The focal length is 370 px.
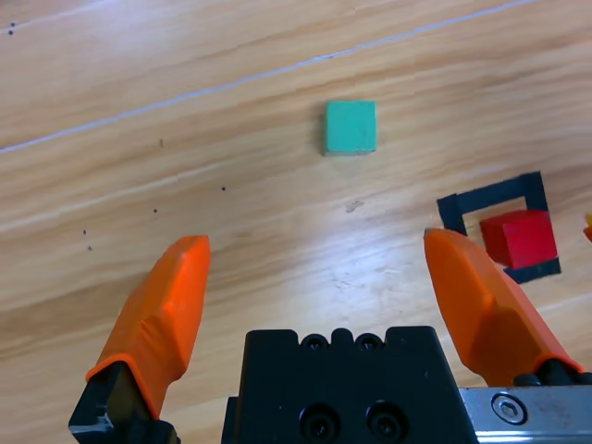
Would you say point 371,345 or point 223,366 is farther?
point 223,366

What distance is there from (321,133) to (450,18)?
6.21 inches

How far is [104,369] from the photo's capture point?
79 millimetres

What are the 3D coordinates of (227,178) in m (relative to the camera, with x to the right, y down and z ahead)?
(-0.063, -0.043, 0.337)

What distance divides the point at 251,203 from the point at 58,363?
9.55 inches

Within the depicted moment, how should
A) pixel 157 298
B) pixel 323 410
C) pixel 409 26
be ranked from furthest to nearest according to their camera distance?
1. pixel 409 26
2. pixel 157 298
3. pixel 323 410

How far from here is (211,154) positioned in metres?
0.335

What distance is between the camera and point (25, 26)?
12.74 inches

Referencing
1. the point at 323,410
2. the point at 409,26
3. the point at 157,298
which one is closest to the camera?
the point at 323,410

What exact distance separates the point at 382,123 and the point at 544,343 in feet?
0.923

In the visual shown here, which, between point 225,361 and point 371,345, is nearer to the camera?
point 371,345

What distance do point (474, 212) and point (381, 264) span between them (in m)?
0.101

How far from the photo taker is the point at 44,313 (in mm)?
343

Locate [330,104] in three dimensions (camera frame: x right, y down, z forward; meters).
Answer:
(0.029, -0.097, 0.294)

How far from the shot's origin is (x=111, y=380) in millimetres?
75

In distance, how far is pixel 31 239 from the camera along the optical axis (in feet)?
1.107

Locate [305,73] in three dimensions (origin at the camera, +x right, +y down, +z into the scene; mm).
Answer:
(10, -138, 331)

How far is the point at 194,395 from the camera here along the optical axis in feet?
1.154

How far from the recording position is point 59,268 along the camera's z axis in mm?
340

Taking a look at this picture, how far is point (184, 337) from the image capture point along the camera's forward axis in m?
0.104

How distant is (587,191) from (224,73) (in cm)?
36.0

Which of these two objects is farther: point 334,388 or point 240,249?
point 240,249

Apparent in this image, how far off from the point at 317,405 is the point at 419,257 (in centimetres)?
30.2
